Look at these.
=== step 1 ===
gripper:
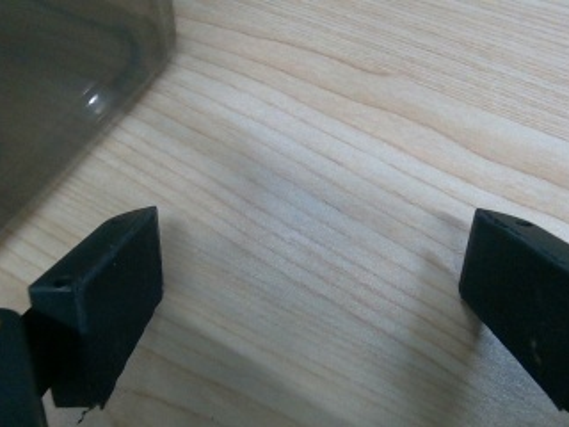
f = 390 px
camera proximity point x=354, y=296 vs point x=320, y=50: point x=354, y=296
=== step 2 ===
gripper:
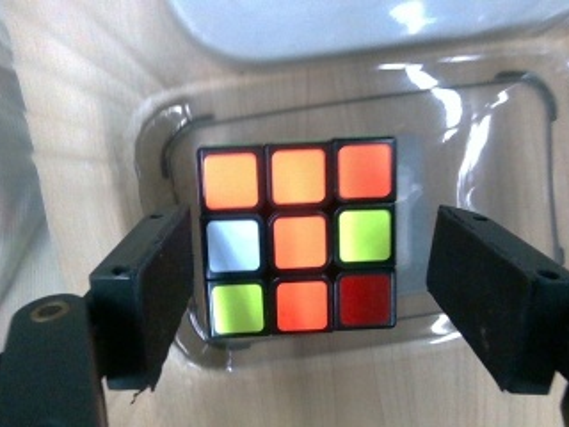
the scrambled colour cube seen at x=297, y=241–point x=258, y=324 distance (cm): 3.2
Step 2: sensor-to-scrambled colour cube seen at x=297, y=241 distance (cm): 11.5
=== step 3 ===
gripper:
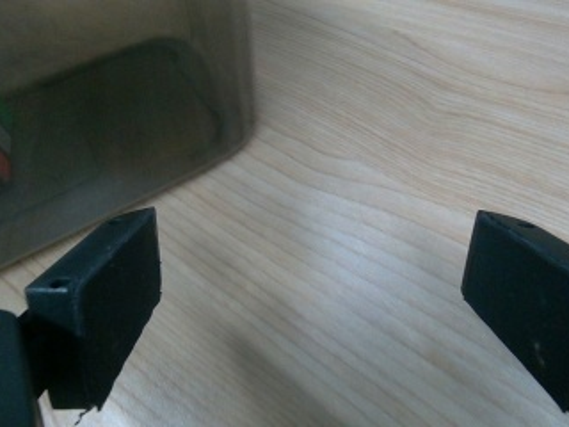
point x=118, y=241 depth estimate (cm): 7.6
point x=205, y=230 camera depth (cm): 15.0
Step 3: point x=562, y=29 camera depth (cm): 20.4
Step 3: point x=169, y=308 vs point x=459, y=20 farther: point x=459, y=20
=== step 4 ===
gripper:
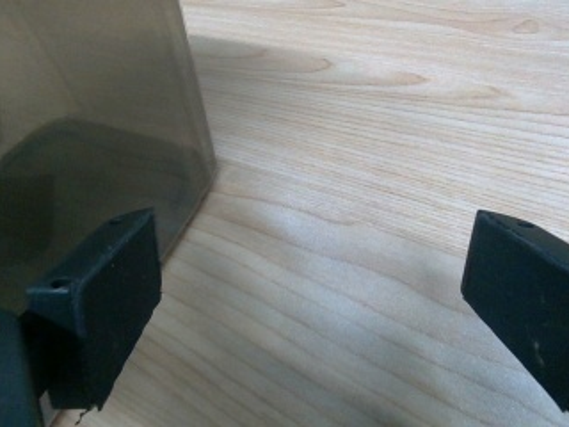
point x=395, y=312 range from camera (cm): 12.7
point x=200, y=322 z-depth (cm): 13.3
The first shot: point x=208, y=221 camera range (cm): 11.0
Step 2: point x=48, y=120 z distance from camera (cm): 15.9
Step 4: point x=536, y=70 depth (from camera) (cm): 18.7
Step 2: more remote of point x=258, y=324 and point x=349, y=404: point x=349, y=404
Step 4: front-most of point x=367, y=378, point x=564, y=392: point x=564, y=392
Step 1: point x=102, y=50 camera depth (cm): 14.2
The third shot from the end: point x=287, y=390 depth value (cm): 18.1
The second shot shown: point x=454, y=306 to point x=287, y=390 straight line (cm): 11.2
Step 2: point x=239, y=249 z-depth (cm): 11.4
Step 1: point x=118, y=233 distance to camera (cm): 7.5
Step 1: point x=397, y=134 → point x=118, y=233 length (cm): 9.1
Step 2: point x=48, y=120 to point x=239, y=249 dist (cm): 10.8
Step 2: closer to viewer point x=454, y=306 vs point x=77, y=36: point x=454, y=306
